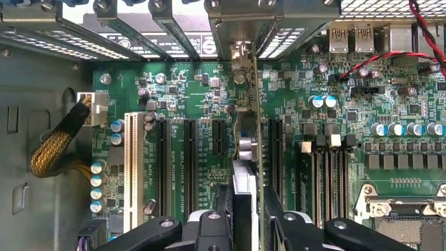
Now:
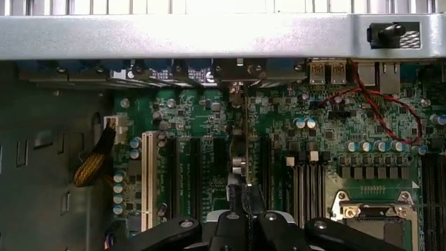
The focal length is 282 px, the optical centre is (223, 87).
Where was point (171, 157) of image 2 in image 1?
[160, 143]
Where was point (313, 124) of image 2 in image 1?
[333, 102]
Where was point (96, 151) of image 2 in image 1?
[58, 130]
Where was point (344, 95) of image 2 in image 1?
[371, 65]
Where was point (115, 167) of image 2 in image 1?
[94, 156]
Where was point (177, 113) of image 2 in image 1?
[168, 90]
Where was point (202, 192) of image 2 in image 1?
[199, 186]
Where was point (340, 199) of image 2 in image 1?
[366, 194]
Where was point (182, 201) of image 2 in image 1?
[174, 196]
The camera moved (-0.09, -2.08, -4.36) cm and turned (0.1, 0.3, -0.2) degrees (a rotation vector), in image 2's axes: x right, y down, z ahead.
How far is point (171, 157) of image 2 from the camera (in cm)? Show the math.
Same point in image 1: (160, 143)
Lens distortion: small
Corrected for the turn = (160, 143) rotated by (-0.1, -0.3, 0.2) degrees = (158, 143)
Parallax in y = 143 − 157 = -14 px
Pixels from centre = 143 − 87 = 56 px
Depth = (focal length × move down − pixels from centre × move ahead) / parallax = (282 × (-2.08) − 56 × (-4.36)) / (-14) = (-586.56 − (-244.16)) / (-14) = -342.4 / (-14) = 24.5 cm
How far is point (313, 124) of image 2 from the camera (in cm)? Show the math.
Same point in image 1: (333, 102)
Lens distortion: small
Corrected for the turn = (333, 102) rotated by (-0.1, -0.3, 0.2) degrees = (331, 103)
Parallax in y = 103 − 124 = -21 px
Pixels from centre = 103 − 87 = 16 px
Depth = (focal length × move down − pixels from centre × move ahead) / parallax = (282 × (-2.08) − 16 × (-4.36)) / (-21) = (-586.56 − (-69.76)) / (-21) = -516.8 / (-21) = 24.6 cm
